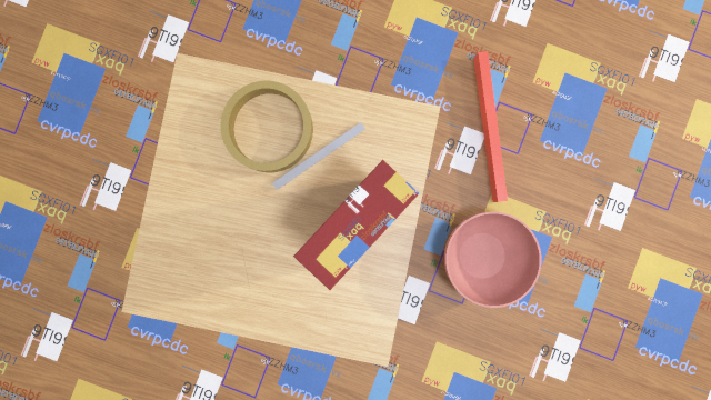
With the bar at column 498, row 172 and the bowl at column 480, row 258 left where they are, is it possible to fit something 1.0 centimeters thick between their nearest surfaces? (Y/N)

Y.

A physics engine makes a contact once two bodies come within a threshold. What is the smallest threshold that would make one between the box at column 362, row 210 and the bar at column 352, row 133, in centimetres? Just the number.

4.7

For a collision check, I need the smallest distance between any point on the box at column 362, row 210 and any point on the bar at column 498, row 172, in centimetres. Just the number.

10.0

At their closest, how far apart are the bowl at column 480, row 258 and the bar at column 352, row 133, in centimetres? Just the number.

13.8

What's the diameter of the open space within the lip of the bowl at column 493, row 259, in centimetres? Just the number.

8.8

